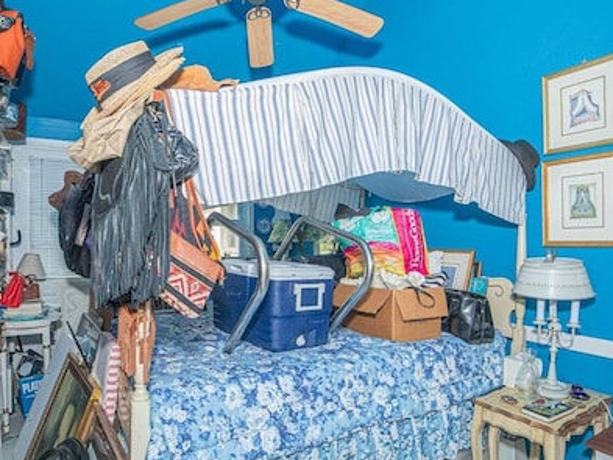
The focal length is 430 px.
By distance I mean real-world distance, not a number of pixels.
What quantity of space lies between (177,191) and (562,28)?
2488 millimetres

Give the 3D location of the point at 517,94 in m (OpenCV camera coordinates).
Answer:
(1.34, -0.86, 2.89)

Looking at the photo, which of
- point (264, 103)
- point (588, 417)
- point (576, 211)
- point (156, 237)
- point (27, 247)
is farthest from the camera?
point (27, 247)

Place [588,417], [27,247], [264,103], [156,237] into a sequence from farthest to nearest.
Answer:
[27,247] → [588,417] → [264,103] → [156,237]

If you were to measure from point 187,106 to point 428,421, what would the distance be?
6.05ft

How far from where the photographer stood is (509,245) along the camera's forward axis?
2893 mm

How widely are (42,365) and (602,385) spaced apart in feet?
13.0

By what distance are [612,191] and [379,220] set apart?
122 centimetres

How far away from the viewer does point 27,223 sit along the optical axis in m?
4.17

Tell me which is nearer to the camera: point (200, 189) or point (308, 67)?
point (200, 189)

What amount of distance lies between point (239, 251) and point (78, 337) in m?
2.83

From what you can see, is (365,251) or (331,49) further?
(331,49)

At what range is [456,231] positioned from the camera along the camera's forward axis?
3.24 m

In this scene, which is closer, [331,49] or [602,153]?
[602,153]

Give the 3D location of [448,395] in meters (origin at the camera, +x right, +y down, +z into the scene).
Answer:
(0.72, 0.84, 2.17)

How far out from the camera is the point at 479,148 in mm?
2418

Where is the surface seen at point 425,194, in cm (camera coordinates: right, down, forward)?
(84, -25, 313)

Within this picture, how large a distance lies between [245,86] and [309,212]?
1663 millimetres

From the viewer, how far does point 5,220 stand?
3597 mm

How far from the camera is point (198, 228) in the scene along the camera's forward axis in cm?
144

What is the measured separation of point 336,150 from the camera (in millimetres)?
1793

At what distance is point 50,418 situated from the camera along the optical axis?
6.92 ft

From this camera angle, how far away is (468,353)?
2315 mm
